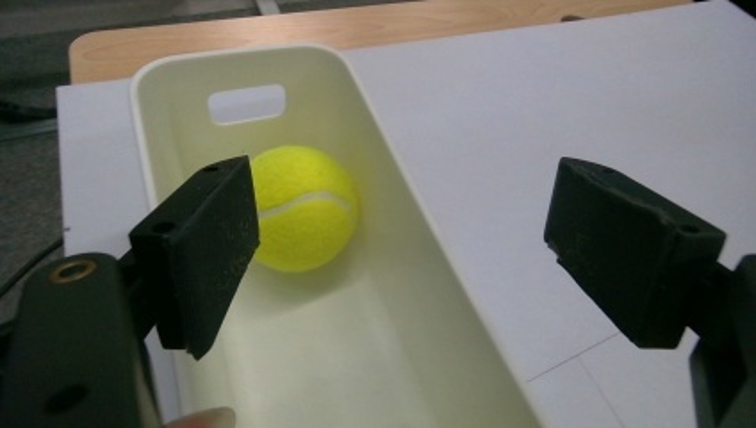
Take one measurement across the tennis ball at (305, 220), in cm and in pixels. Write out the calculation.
True size ≈ 6.2 cm
Endpoints: (304, 146), (306, 269)
Size in pixels = √((306 − 304)² + (269 − 146)²) = 123 px
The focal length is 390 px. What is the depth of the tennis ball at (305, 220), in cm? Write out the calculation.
Depth = focal length × true size ÷ size in pixels = 390 × 6.2 ÷ 123 = 19.7 cm
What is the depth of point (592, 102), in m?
0.37
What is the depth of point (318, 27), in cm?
40.3
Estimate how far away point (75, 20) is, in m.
1.38
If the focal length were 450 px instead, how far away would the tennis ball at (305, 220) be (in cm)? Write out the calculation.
Depth = focal length × true size ÷ size in pixels = 450 × 6.2 ÷ 123 = 22.7 cm
